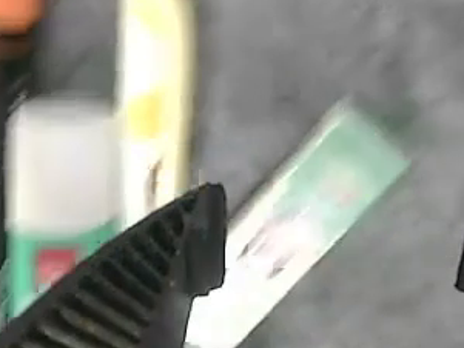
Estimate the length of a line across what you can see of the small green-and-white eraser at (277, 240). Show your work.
Real span: about 1.8 cm
Edges: (242, 208), (309, 270)
Apparent span = sqrt((309 - 242)^2 + (270 - 208)^2) = 91 px
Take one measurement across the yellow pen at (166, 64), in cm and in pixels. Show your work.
Real span: about 1.5 cm
Edges: (116, 64), (196, 64)
Apparent span = 196 - 116 = 80 px
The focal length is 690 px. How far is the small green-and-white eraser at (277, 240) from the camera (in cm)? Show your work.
Depth = focal length * real span / apparent span = 690 * 1.8 / 91 = 13.6 cm
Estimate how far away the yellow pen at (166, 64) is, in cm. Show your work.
Depth = focal length * real span / apparent span = 690 * 1.5 / 80 = 12.9 cm
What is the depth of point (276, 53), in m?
0.140
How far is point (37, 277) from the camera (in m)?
0.135
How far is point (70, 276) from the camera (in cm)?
9.8
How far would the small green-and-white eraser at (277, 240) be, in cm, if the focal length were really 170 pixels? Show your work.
Depth = focal length * real span / apparent span = 170 * 1.8 / 91 = 3.4 cm
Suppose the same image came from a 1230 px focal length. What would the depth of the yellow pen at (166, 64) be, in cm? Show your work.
Depth = focal length * real span / apparent span = 1230 * 1.5 / 80 = 23.1 cm
